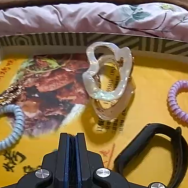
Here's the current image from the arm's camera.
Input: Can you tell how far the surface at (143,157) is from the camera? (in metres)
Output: 0.139 m
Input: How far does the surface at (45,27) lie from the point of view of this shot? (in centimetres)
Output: 50.3 cm
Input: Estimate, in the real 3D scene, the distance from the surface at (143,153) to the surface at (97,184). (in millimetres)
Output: 83 mm
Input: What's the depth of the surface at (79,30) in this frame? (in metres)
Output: 0.478 m
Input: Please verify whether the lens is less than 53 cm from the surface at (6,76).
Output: yep
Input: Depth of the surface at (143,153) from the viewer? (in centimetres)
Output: 14.2 cm
